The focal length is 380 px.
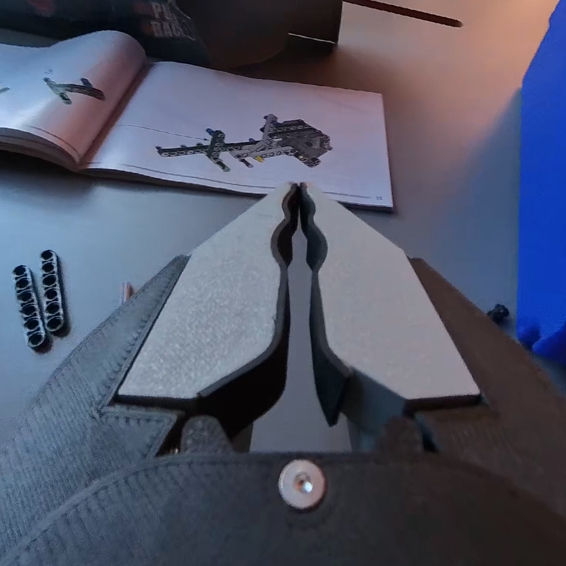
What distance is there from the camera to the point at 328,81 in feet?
0.974

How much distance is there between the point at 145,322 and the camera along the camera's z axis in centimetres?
8.2

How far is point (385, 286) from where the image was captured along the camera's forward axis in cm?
8.8

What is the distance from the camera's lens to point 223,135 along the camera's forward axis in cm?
25.3

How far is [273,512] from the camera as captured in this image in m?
0.053

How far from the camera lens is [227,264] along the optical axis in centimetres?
9.4

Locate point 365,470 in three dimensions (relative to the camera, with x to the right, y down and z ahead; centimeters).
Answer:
(1.1, 2.4, 5.6)

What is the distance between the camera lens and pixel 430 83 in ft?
0.997

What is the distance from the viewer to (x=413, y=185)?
0.793ft

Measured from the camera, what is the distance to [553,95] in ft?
0.708

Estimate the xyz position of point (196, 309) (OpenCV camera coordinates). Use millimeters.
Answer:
(-18, 4, 84)

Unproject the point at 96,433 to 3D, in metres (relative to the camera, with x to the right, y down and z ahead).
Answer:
(-0.028, 0.022, 0.065)
